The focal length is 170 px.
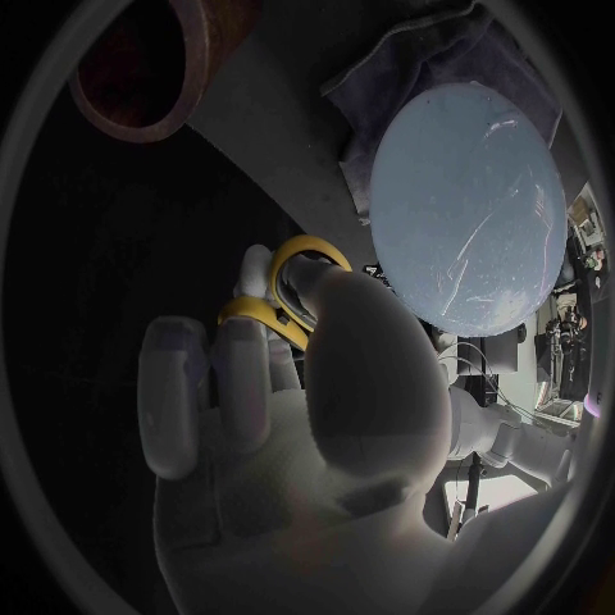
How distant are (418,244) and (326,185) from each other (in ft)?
0.604

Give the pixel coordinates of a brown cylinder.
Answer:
(153,58)

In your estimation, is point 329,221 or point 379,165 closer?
point 379,165

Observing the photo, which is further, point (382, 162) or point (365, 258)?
point (365, 258)

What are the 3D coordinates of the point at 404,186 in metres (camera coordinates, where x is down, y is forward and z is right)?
(-0.062, 0.089, 0.065)

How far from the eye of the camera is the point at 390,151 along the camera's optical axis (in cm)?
9.3

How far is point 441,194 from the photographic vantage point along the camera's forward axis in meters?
0.069

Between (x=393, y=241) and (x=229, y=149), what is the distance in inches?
8.11

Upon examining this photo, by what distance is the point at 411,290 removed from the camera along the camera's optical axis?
0.377 feet

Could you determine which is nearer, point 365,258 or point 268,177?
point 268,177

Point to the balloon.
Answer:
[467, 212]

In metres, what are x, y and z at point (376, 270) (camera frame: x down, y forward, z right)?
(-0.088, 0.496, 0.223)

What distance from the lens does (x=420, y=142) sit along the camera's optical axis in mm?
71

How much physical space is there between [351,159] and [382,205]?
0.356 feet

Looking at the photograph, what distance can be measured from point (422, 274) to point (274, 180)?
0.217m

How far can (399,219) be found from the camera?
10.1cm

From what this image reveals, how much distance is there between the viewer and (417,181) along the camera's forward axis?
0.263 feet

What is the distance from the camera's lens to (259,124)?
147mm

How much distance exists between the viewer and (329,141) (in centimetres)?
16.8
